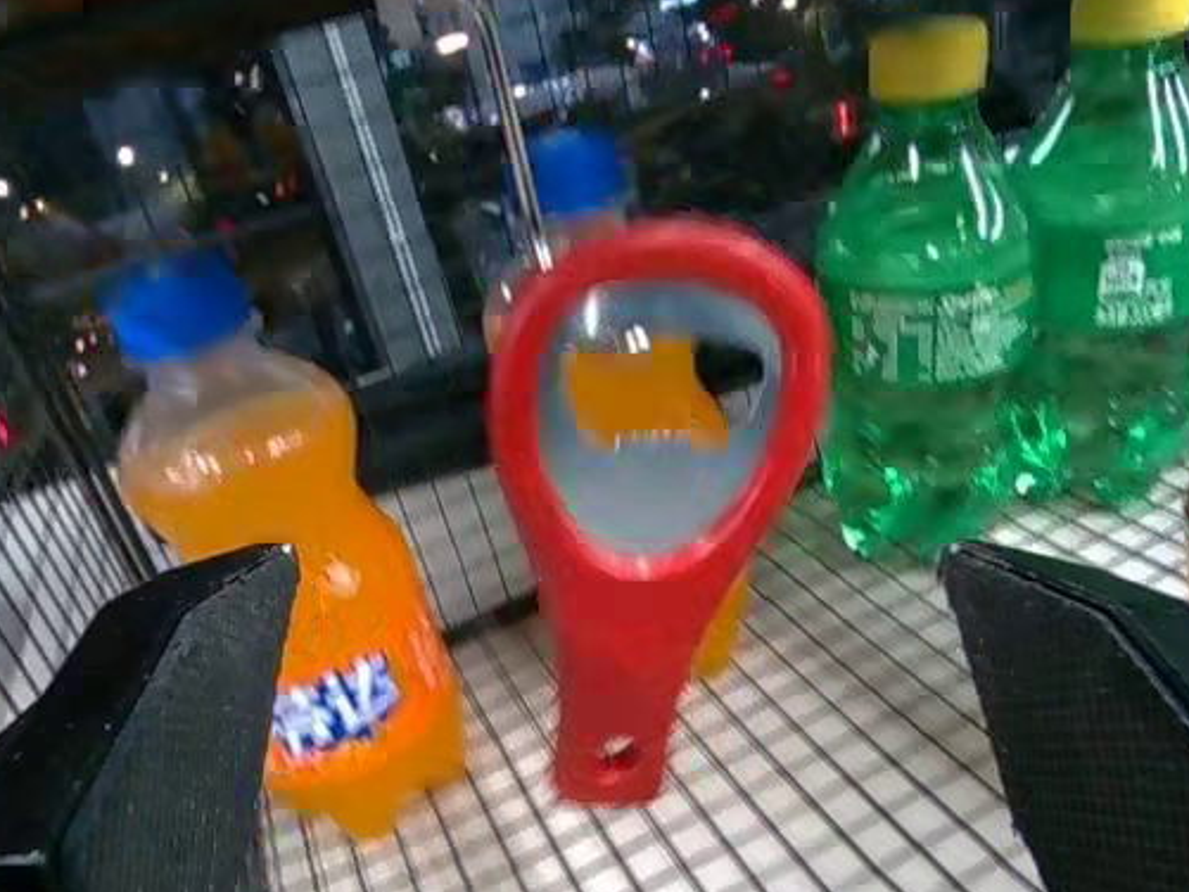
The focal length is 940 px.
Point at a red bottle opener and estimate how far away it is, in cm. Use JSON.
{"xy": [630, 613], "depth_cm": 13.3}
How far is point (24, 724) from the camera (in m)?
0.065
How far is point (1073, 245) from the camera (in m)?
0.276
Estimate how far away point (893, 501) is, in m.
0.319
